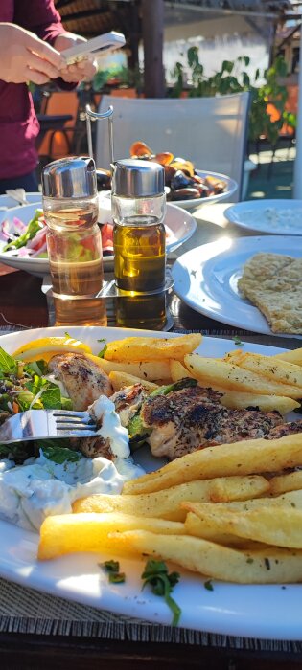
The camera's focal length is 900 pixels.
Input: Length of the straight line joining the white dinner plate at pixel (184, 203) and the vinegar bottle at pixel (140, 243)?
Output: About 38.4 centimetres apart.
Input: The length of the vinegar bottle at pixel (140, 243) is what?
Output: It measures roughly 14.7 centimetres.
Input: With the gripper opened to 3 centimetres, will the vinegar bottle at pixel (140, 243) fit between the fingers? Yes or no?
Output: No.
